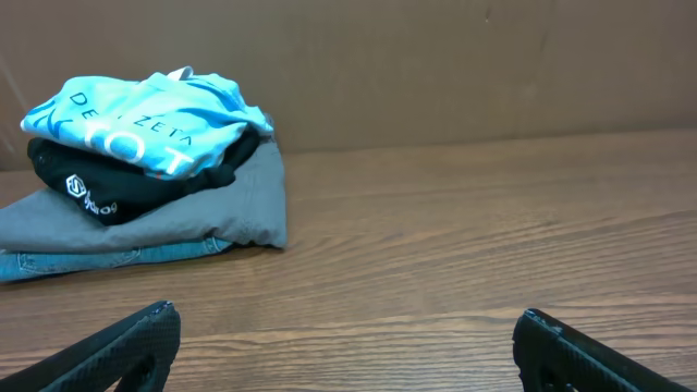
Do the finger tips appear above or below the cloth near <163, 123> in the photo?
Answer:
The finger tips appear below the cloth near <163, 123> in the photo.
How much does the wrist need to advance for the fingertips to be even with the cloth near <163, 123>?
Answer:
Along where the gripper points, the separation between its tips and the cloth near <163, 123> is 0.291m.
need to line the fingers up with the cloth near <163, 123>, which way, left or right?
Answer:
Compared with the jaws, the cloth near <163, 123> is off to the left.
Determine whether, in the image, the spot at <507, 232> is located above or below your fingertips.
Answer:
The spot at <507, 232> appears above the fingertips in the image.
